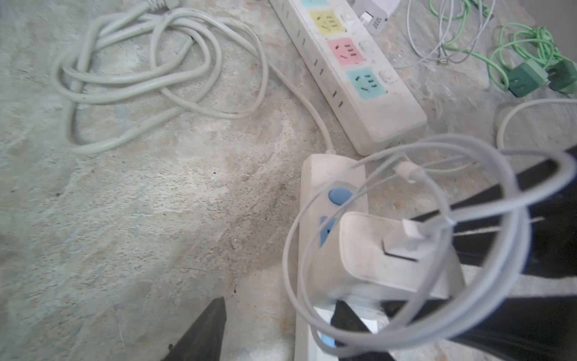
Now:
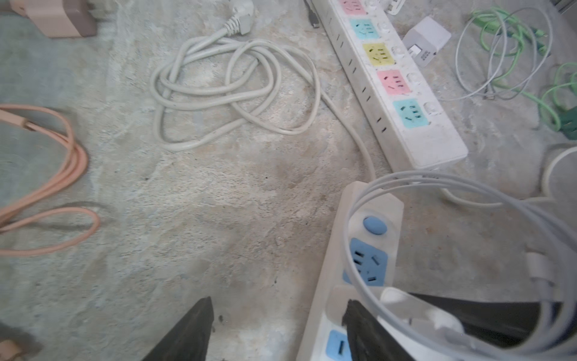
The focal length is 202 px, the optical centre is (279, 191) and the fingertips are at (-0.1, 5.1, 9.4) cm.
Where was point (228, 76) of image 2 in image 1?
[152, 57]
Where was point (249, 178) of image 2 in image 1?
[194, 176]
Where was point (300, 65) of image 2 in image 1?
[243, 39]
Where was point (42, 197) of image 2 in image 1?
out of view
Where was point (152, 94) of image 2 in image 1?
[55, 88]
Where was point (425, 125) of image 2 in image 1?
[383, 95]
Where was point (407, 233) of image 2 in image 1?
[376, 211]
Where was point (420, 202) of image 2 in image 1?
[385, 177]
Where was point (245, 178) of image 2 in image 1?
[188, 177]
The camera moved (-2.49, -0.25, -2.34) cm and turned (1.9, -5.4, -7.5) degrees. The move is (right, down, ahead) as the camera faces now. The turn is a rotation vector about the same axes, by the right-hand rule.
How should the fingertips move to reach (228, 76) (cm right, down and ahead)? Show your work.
In image 1: (152, 57)
Lens distortion: small
Corrected for the turn = (152, 57) rotated by (-1.9, 5.4, 7.5) degrees = (196, 59)
Parallax in x = 196 - 228 = -32 px
Pixels from centre = 196 - 279 = -83 px
Depth = (focal length * move right - pixels from centre * move ahead) / parallax = (202 * (-2.49) - (-83) * (-2.34)) / (-32) = (-502.98 - 194.22) / (-32) = -697.2 / (-32) = 21.8 cm
Right of the camera ≈ -5.5 cm
Down from the camera ≈ -11.7 cm
Offset = (right, down, depth) - fingertips = (-5.5, -11.7, 21.8) - (-0.1, 5.1, 9.4) = (-5.4, -16.8, 12.4) cm
Would closing now pinch that exact spot? no
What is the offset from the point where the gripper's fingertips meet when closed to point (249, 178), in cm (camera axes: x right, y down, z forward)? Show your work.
In image 1: (194, 176)
Lens distortion: small
Corrected for the turn = (194, 176) rotated by (-1.9, 5.4, 7.5) degrees = (218, 174)
Parallax in x = 218 - 249 = -31 px
Pixels from centre = 218 - 279 = -61 px
Depth = (focal length * move right - pixels from centre * move ahead) / parallax = (202 * (-2.49) - (-61) * (-2.34)) / (-31) = (-502.98 - 142.74) / (-31) = -645.72 / (-31) = 20.8 cm
Right of the camera ≈ -3.0 cm
Down from the camera ≈ -1.2 cm
Offset = (right, down, depth) - fingertips = (-3.0, -1.2, 20.8) - (-0.1, 5.1, 9.4) = (-2.9, -6.3, 11.4) cm
Would closing now pinch that exact spot? no
